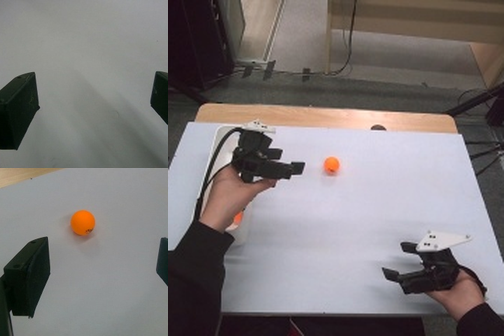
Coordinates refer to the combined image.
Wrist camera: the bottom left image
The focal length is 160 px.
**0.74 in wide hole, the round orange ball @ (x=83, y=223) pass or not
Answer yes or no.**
No.

